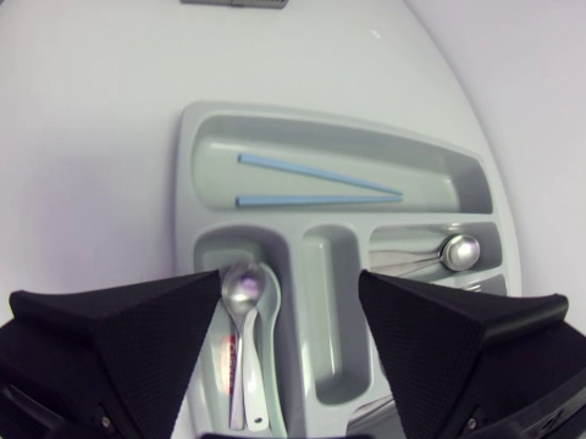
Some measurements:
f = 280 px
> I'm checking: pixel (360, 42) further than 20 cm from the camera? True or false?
true
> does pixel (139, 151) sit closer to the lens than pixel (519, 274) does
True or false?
true
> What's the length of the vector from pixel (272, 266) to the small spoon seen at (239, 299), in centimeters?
roughly 3.1 cm
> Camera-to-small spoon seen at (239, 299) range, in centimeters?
About 17.5 cm from the camera.
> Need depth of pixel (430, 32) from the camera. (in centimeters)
Maybe 53.8 cm.
